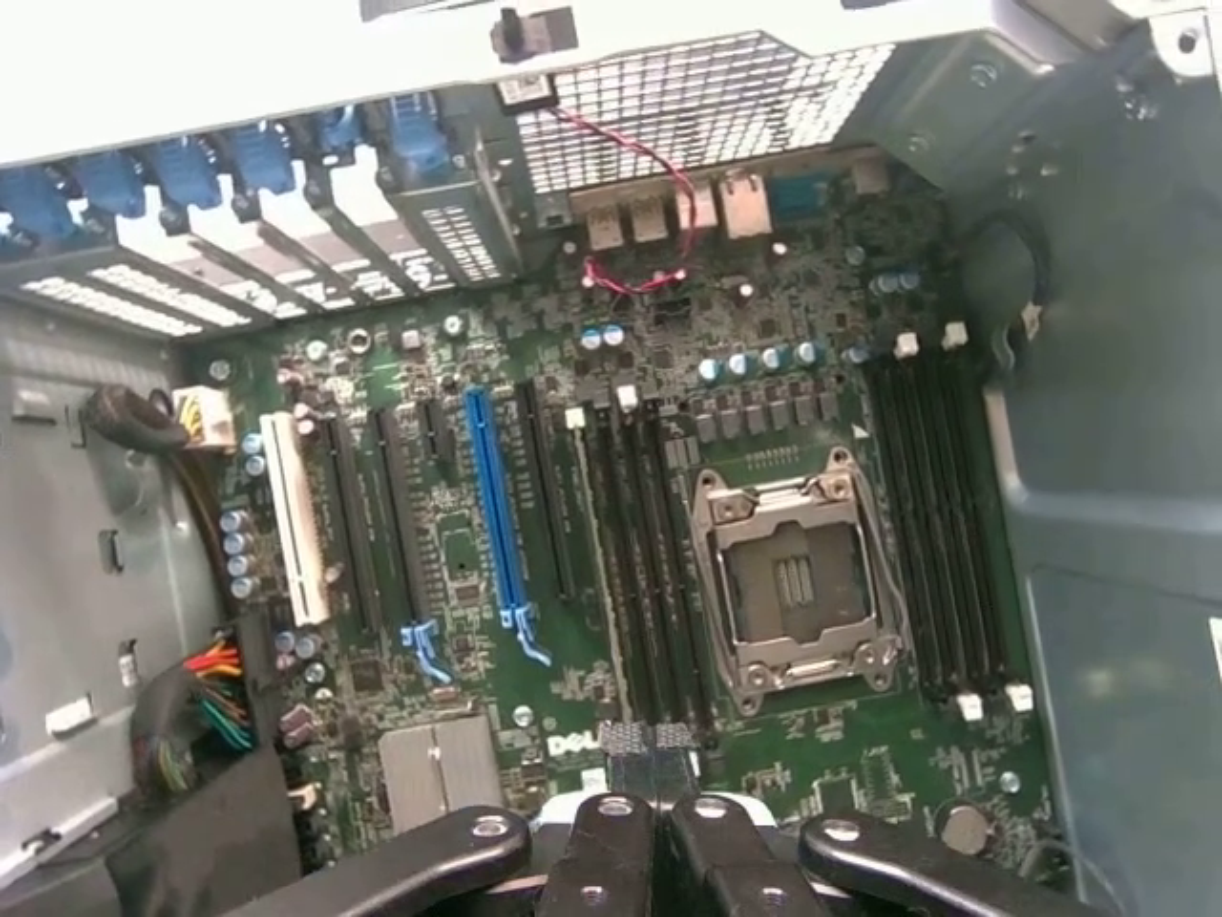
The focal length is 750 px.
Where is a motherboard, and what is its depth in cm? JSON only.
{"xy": [575, 505], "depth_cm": 31.6}
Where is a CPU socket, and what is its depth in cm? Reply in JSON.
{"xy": [804, 600], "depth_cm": 31.2}
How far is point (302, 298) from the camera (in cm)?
29.0
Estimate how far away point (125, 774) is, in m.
0.242
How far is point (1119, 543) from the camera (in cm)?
24.7
